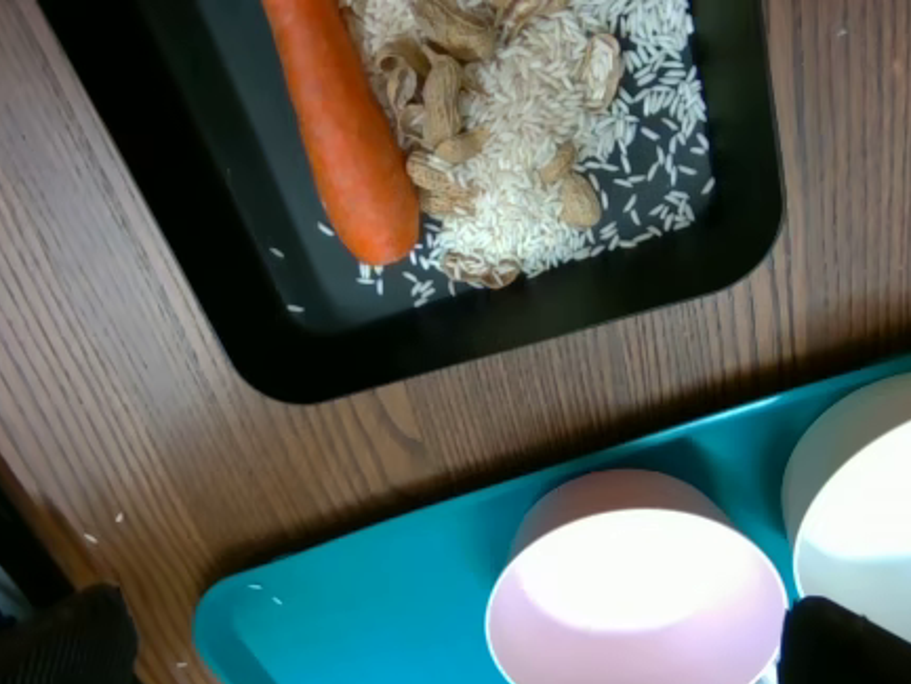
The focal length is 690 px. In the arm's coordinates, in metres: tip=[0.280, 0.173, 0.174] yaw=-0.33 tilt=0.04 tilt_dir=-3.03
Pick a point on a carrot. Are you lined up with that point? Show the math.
Carrot: pixel (369, 198)
Spot straight below the gripper: (473, 256)
Offset right in the image: about -0.034 m
Offset up in the image: about 0.024 m
Image right, in the arm's axes = (cos(yaw), sin(yaw)) = (cos(-0.33), sin(-0.33)) = (0.946, -0.324)
Image up, in the arm's axes = (-sin(yaw), cos(yaw)) = (0.324, 0.946)
Move = offset right * image right + offset up * image up = -0.034 * (0.946, -0.324) + 0.024 * (0.324, 0.946) = (-0.024, 0.034) m
New position = tip + move = (0.280, 0.173) + (-0.024, 0.034) = (0.256, 0.207) m
Length of the move = sqrt((-0.024)^2 + 0.034^2) = 0.042 m
Lined up (within 0.02 m)? 0.042 >= 0.02, so no
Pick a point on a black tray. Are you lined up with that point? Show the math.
Black tray: pixel (173, 59)
Spot straight below the gripper: (473, 256)
Offset right in the image: about -0.101 m
Offset up in the image: about 0.065 m
Image right, in the arm's axes = (cos(yaw), sin(yaw)) = (cos(-0.33), sin(-0.33)) = (0.946, -0.324)
Image up, in the arm's axes = (-sin(yaw), cos(yaw)) = (0.324, 0.946)
Move = offset right * image right + offset up * image up = -0.101 * (0.946, -0.324) + 0.065 * (0.324, 0.946) = (-0.074, 0.094) m
New position = tip + move = (0.280, 0.173) + (-0.074, 0.094) = (0.206, 0.267) m
Length of the move = sqrt((-0.074)^2 + 0.094^2) = 0.120 m
Lined up (within 0.02 m)? 0.120 >= 0.02, so no
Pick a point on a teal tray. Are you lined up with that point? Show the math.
Teal tray: pixel (337, 630)
Spot straight below the gripper: (473, 256)
Offset right in the image: about -0.067 m
Offset up in the image: about -0.200 m
Image right, in the arm's axes = (cos(yaw), sin(yaw)) = (cos(-0.33), sin(-0.33)) = (0.946, -0.324)
Image up, in the arm's axes = (-sin(yaw), cos(yaw)) = (0.324, 0.946)
Move = offset right * image right + offset up * image up = -0.067 * (0.946, -0.324) + (-0.200) * (0.324, 0.946) = (-0.128, -0.167) m
New position = tip + move = (0.280, 0.173) + (-0.128, -0.167) = (0.152, 0.006) m
Length of the move = sqrt((-0.128)^2 + (-0.167)^2) = 0.210 m
Lined up (within 0.02 m)? 0.210 >= 0.02, so no
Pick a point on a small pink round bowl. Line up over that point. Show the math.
Small pink round bowl: pixel (636, 609)
Spot straight below the gripper: (473, 256)
Offset right in the image: about 0.080 m
Offset up in the image: about -0.170 m
Image right, in the arm's axes = (cos(yaw), sin(yaw)) = (cos(-0.33), sin(-0.33)) = (0.946, -0.324)
Image up, in the arm's axes = (-sin(yaw), cos(yaw)) = (0.324, 0.946)
Move = offset right * image right + offset up * image up = 0.080 * (0.946, -0.324) + (-0.170) * (0.324, 0.946) = (0.021, -0.187) m
New position = tip + move = (0.280, 0.173) + (0.021, -0.187) = (0.301, -0.014) m
Length of the move = sqrt(0.021^2 + (-0.187)^2) = 0.188 m
Already lined up (within 0.02 m)? 0.188 >= 0.02, so no
